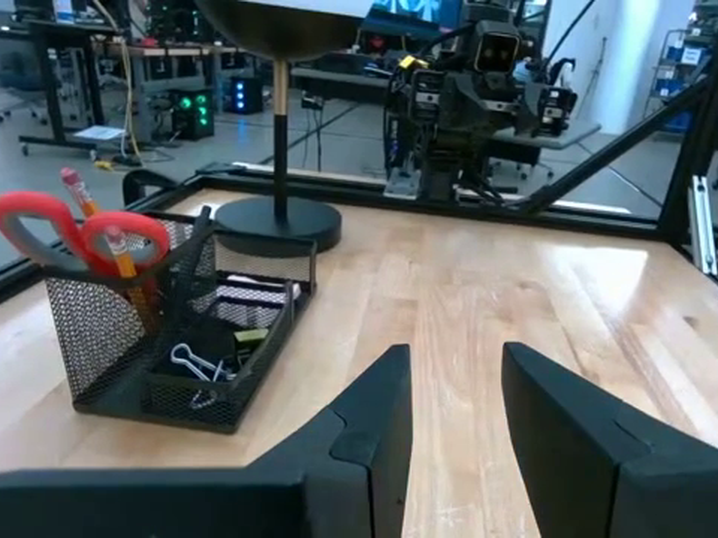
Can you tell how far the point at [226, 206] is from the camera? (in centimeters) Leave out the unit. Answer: 62.3
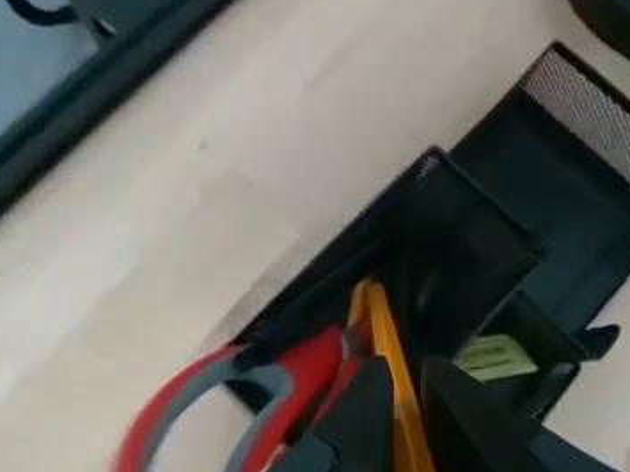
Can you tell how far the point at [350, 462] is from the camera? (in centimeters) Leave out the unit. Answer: 6.4
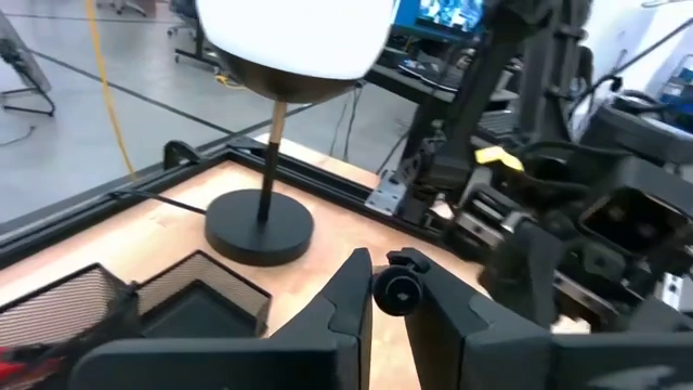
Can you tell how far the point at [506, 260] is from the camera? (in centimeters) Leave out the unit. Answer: 20.8
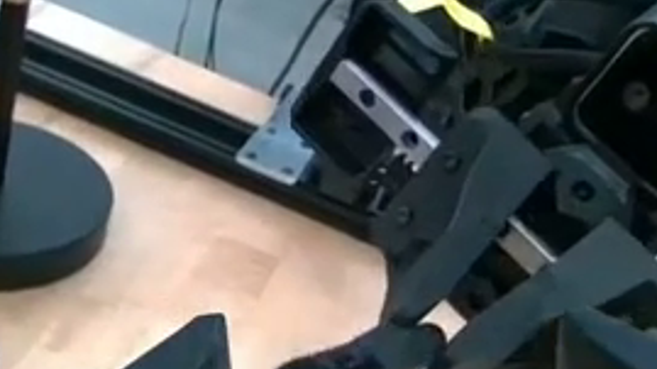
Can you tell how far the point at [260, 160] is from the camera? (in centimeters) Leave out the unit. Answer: 62.5
